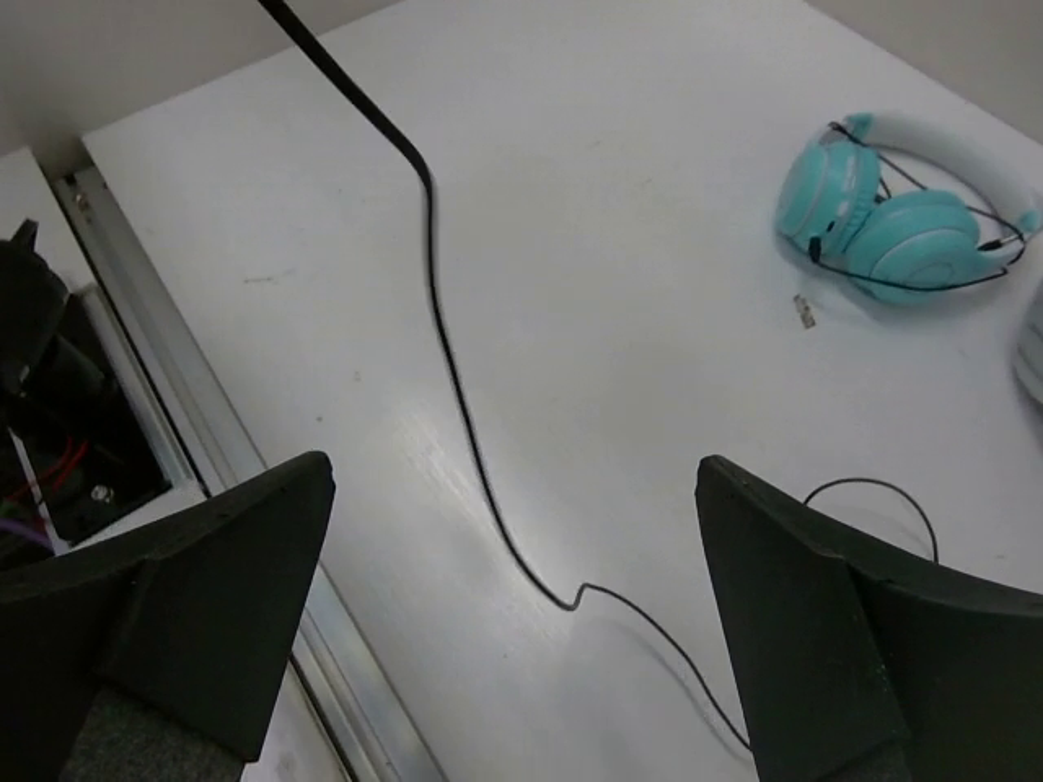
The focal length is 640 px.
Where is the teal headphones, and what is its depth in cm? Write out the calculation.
Position in the image: (910, 245)
Edges: (803, 153), (1007, 268)
Apparent size = √((1007 − 803)² + (268 − 153)²) = 234 px
Actual size ≈ 17.0 cm
Distance from the camera = focal length × actual size / apparent size = 640 × 17.0 / 234 = 46.5 cm
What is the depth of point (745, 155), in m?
0.56
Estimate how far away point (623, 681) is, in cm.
36.2
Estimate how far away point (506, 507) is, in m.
0.41
